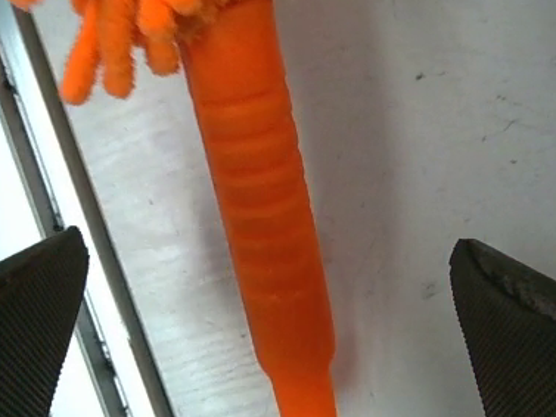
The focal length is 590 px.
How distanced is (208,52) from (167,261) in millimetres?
104

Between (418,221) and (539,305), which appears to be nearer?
(539,305)

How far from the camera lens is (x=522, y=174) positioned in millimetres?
199

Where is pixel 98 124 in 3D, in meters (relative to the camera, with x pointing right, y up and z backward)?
(-0.066, 0.031, -0.212)

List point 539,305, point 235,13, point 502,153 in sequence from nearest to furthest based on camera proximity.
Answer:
point 539,305, point 235,13, point 502,153

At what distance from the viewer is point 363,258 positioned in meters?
0.21

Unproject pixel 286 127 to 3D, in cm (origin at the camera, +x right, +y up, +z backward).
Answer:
(0.2, 2.0, -14.2)

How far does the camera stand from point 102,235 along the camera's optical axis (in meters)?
0.22

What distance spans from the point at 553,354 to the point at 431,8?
141 mm

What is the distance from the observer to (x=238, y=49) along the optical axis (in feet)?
0.42

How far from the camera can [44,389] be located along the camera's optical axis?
123 mm

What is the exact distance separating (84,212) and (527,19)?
0.559ft

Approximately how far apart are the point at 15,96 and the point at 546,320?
0.654ft

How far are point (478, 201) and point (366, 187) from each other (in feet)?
0.13

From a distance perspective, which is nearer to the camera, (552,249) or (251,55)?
(251,55)

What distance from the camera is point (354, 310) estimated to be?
207mm

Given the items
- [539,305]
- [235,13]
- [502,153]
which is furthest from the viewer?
[502,153]

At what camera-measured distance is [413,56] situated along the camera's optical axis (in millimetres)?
199

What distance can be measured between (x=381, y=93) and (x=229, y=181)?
8.2cm

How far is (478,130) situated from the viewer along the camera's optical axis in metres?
0.20

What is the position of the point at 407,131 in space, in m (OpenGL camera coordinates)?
(0.045, 0.027, -0.201)

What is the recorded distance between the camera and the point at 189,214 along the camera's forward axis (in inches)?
8.30

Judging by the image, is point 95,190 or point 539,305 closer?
point 539,305
